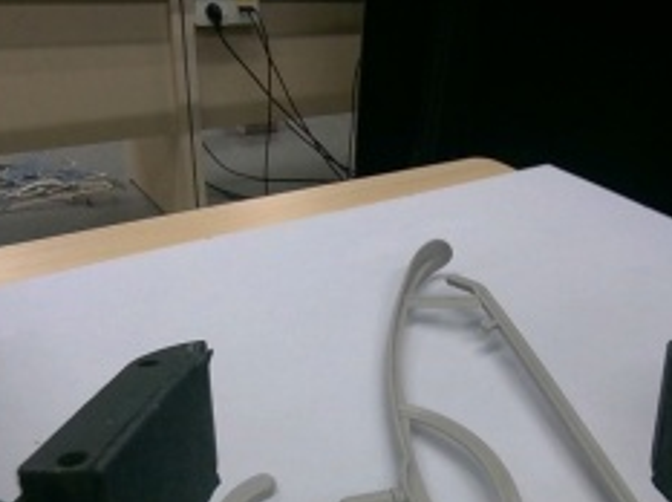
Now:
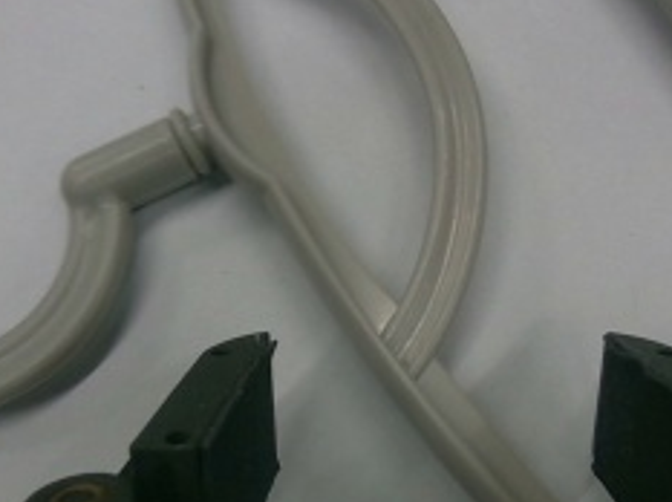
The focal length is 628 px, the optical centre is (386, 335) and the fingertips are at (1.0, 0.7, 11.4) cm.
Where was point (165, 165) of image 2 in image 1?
out of view
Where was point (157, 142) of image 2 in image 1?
[384, 497]
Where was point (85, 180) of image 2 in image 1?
out of view
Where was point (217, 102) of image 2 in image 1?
[411, 486]
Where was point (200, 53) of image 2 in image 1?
[406, 466]
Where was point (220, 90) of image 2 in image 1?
[412, 482]
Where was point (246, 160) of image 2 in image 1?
out of view
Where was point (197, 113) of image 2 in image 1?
[403, 490]
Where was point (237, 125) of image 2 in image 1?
[418, 497]
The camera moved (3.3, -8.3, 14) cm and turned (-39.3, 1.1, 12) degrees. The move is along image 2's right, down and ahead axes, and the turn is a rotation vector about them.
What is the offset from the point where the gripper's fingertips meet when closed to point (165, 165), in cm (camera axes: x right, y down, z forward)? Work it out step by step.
In image 1: out of view, so can't triangulate
Depth by eye ≈ 12.3 cm
Right of the camera = (x - centre x) × depth / focal length = (165 - 386) × 12.3 / 628 = -4.3 cm
Down from the camera = (y - centre y) × depth / focal length = (165 - 335) × 12.3 / 628 = -3.3 cm
Offset = (right, down, depth) - fingertips = (-4.3, -3.3, 12.3) - (1.0, 0.7, 11.4) = (-5.3, -4.0, 0.9) cm
Between the fingers? no
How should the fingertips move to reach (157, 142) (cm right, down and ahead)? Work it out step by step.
In image 1: (384, 497)
Lens distortion: small
With the camera's turn undone = (384, 497) rotated by (39.3, -1.1, -12) degrees = (358, 46)
Disparity in x = 358 - 157 = 201 px
Pixels from centre = 358 - 386 = -28 px
Depth = (focal length × move right - pixels from centre × move ahead) / disparity = (628 × 3.3 - (-28) × 14) / 201 = (2072.4 - (-392)) / 201 = 2464.4 / 201 = 12.3 cm
Right of the camera = (x - centre x) × depth / focal length = (157 - 386) × 12.3 / 628 = -4.5 cm
Down from the camera = (y - centre y) × depth / focal length = (142 - 335) × 12.3 / 628 = -3.8 cm
Offset = (right, down, depth) - fingertips = (-4.5, -3.8, 12.3) - (1.0, 0.7, 11.4) = (-5.5, -4.5, 0.9) cm
Between the fingers? no
